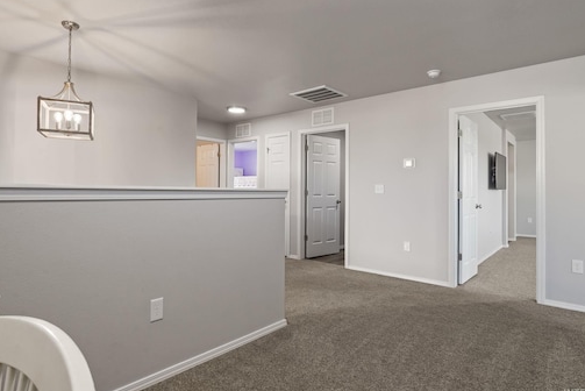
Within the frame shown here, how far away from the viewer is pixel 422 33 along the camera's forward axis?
2825 mm

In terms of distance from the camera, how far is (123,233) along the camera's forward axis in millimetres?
1828

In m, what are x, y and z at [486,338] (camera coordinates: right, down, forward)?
(1.46, 1.07, 2.74)

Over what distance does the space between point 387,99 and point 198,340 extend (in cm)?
374

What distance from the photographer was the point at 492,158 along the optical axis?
20.2 feet

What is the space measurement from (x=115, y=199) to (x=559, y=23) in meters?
3.38

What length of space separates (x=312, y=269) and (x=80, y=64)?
379 cm

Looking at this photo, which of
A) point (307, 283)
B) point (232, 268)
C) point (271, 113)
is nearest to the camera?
point (232, 268)

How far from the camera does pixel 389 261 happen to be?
15.2 ft

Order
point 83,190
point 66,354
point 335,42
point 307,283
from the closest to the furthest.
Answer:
point 66,354, point 83,190, point 335,42, point 307,283

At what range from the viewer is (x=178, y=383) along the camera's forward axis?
200 cm

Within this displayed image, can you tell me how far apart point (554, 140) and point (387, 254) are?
2.18m

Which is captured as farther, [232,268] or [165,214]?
[232,268]

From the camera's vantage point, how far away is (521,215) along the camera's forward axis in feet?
29.5

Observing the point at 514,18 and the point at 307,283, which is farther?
the point at 307,283

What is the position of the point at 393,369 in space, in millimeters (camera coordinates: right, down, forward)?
(623, 1078, 2224)

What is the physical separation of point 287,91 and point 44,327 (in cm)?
427

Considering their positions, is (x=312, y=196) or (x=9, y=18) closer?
(x=9, y=18)

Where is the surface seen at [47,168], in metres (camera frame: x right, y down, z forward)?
(-2.55, -0.29, 3.44)

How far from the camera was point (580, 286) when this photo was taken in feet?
11.1

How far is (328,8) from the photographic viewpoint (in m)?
2.42

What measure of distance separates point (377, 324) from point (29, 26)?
12.2 feet

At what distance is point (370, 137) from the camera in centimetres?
478
